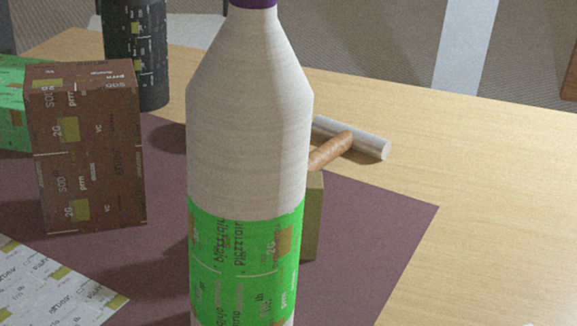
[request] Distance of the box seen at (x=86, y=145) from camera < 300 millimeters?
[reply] no
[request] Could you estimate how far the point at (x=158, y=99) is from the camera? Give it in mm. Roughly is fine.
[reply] The point at (x=158, y=99) sits about 899 millimeters away.
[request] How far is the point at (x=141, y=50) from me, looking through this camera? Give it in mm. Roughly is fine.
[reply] Looks like 848 millimeters.
